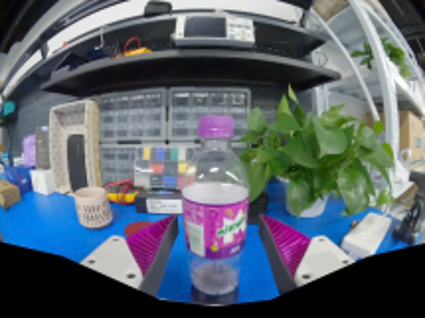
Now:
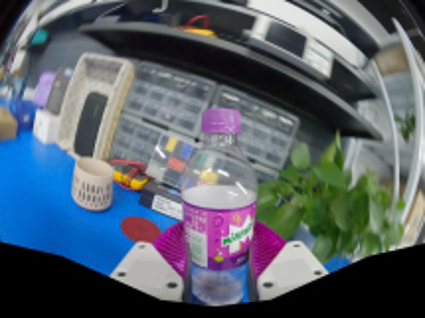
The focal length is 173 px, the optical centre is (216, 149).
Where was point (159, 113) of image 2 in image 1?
[129, 132]
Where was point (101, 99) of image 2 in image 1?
[79, 139]
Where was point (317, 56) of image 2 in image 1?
[238, 29]
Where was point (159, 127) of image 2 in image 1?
[133, 143]
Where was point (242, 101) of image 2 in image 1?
[193, 94]
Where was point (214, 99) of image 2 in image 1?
[168, 102]
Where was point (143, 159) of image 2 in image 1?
[130, 175]
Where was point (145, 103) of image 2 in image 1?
[115, 128]
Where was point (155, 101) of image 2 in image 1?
[122, 124]
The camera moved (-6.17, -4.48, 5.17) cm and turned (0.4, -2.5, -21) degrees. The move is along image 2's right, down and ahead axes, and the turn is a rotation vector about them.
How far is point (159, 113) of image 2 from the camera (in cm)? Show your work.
Match in image 1: (129, 132)
Lens distortion: too large to triangulate
Estimated depth ~ 51.3 cm
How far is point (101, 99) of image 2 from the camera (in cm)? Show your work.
Match in image 1: (79, 139)
Lens distortion: too large to triangulate
Estimated depth ~ 41.7 cm
